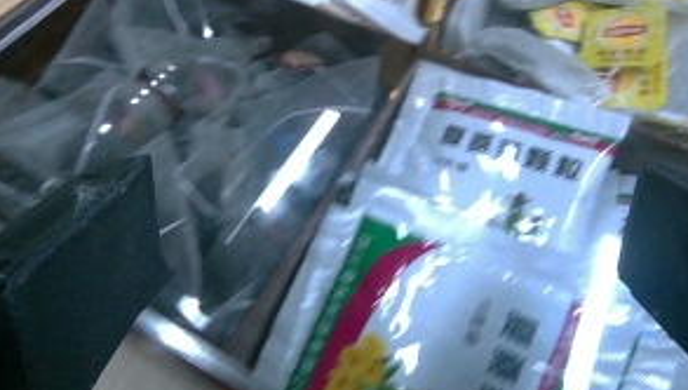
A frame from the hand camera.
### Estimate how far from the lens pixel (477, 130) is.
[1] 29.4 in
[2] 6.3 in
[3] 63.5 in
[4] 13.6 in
[2]

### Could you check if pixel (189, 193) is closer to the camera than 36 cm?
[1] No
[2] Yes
[2]

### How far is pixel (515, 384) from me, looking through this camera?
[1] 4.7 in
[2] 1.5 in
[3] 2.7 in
[1]

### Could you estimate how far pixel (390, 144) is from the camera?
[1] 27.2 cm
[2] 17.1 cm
[2]

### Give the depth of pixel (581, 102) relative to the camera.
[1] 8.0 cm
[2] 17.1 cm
[2]

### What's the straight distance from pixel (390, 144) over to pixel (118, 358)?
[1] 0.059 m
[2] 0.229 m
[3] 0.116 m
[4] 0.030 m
[3]

